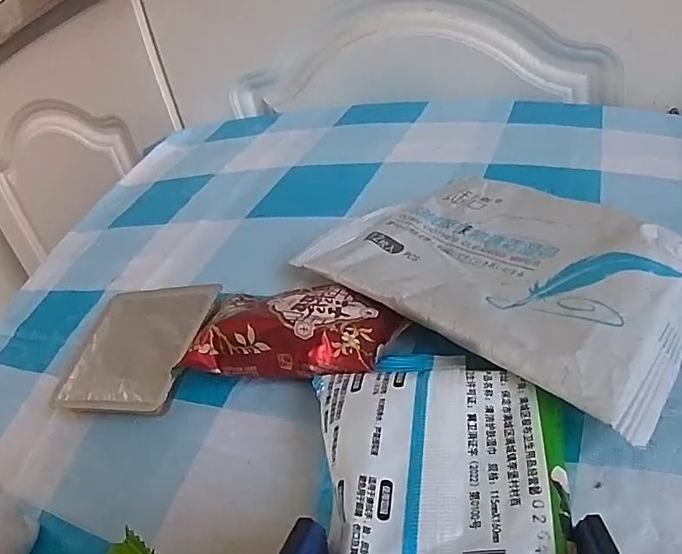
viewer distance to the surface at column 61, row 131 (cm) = 50.4
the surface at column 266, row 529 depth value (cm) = 13.5
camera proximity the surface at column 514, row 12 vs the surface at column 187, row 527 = surface at column 187, row 527
